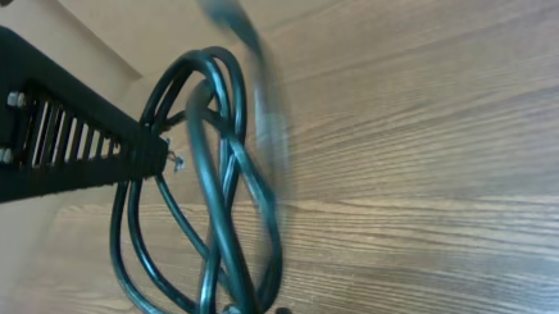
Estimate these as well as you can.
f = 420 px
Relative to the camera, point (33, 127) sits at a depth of 15.3 cm.
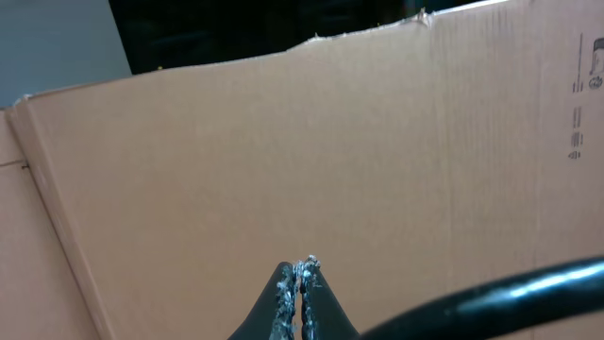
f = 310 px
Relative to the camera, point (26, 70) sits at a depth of 198.1 cm.
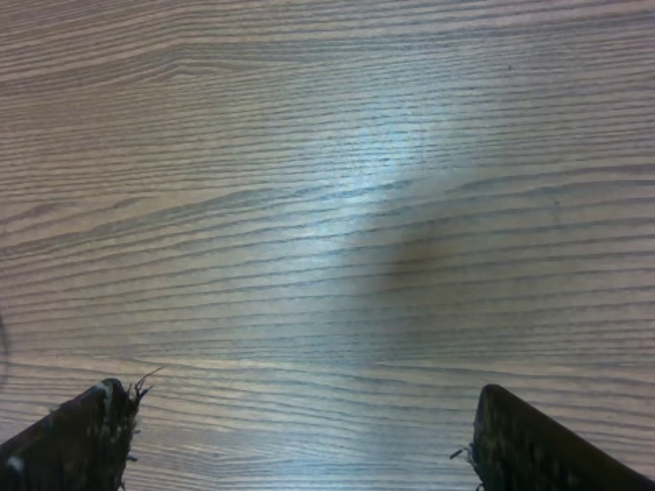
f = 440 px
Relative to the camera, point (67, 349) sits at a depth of 33.6 cm.
